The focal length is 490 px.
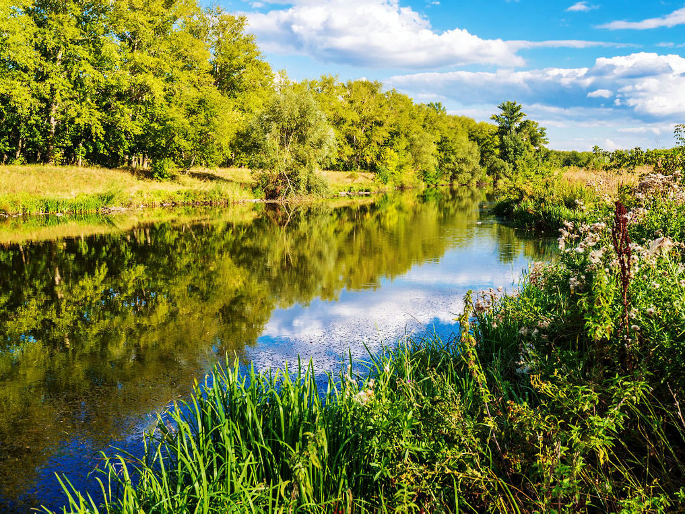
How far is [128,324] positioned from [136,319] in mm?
265

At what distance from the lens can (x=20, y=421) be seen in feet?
18.5

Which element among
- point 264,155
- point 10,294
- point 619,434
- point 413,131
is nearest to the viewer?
point 619,434

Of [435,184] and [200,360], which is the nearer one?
[200,360]

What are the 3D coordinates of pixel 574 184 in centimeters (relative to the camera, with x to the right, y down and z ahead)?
(1064, -330, 2214)

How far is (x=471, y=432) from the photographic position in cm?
341

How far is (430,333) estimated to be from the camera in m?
7.88

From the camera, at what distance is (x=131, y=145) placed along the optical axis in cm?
4055

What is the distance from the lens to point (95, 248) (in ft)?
55.9

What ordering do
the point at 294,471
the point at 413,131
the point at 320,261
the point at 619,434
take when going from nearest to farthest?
the point at 294,471, the point at 619,434, the point at 320,261, the point at 413,131

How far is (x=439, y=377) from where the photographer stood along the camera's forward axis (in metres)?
4.47

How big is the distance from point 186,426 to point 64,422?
2.48 m

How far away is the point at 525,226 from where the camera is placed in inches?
857

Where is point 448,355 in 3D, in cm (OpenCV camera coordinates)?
(120, 112, 555)

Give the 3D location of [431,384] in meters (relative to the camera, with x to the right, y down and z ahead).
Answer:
(0.91, 1.30, 4.98)

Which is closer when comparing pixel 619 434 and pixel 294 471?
pixel 294 471

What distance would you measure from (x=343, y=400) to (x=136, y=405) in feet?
10.5

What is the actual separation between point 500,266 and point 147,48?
119 ft

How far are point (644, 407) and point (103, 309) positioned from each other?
9554 millimetres

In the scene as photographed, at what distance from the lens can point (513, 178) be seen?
28577 mm

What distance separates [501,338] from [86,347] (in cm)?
636

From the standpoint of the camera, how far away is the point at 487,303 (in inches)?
255

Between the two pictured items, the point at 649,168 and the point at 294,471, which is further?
the point at 649,168
